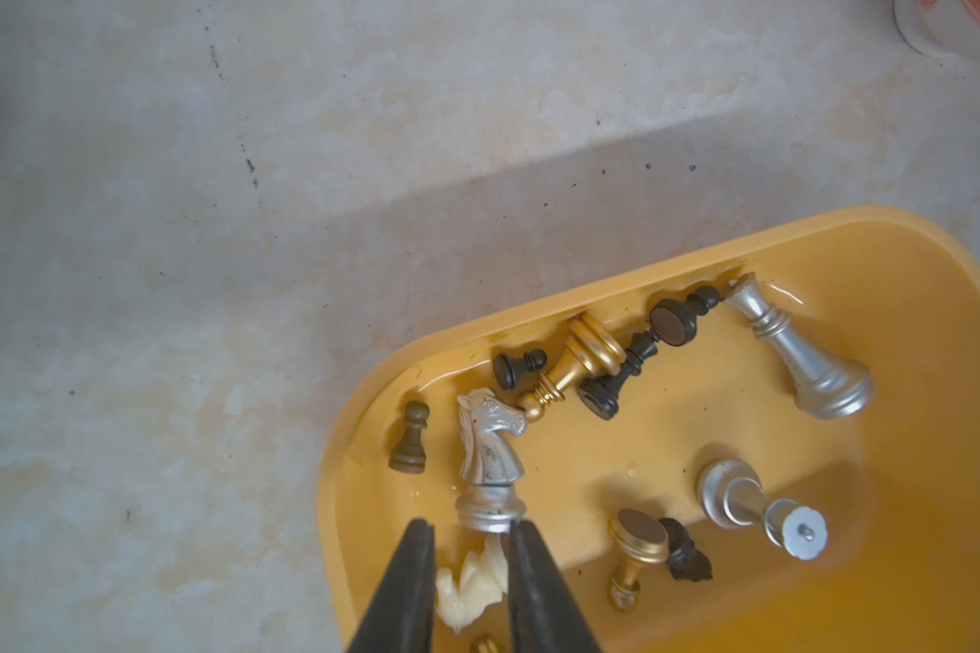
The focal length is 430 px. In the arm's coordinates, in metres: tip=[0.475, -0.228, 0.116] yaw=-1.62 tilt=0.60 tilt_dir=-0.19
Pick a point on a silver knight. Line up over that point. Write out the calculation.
Silver knight: pixel (490, 443)
Where the gripper would land: (435, 435)
Offset right in the picture ~ 0.022 m
Offset up in the picture ~ -0.001 m
Picture right, in the arm's axes = (cos(yaw), sin(yaw)) = (cos(-1.62), sin(-1.62)) = (-0.049, -0.999)
Picture up, in the arm's axes = (-sin(yaw), cos(yaw)) = (0.999, -0.049)
Move = offset right * picture right + offset up * picture up = 0.022 * (-0.049, -0.999) + (-0.001) * (0.999, -0.049) = (-0.002, -0.022) m
New position = tip + move = (0.475, -0.228) + (-0.002, -0.022) = (0.473, -0.250) m
Length of the move = sqrt((-0.002)**2 + (-0.022)**2) = 0.022 m
Lined up to begin with (within 0.02 m)? 0.022 >= 0.02, so no
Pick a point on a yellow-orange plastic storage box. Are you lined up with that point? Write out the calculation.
Yellow-orange plastic storage box: pixel (946, 485)
Where the gripper would land: (435, 435)
Offset right in the picture ~ 0.205 m
Offset up in the picture ~ -0.016 m
Picture right, in the arm's axes = (cos(yaw), sin(yaw)) = (cos(-1.62), sin(-1.62)) = (-0.049, -0.999)
Picture up, in the arm's axes = (-sin(yaw), cos(yaw)) = (0.999, -0.049)
Move = offset right * picture right + offset up * picture up = 0.205 * (-0.049, -0.999) + (-0.016) * (0.999, -0.049) = (-0.026, -0.204) m
New position = tip + move = (0.475, -0.228) + (-0.026, -0.204) = (0.449, -0.432) m
Length of the move = sqrt((-0.026)**2 + (-0.204)**2) = 0.206 m
Lined up (within 0.02 m)? 0.206 >= 0.02, so no
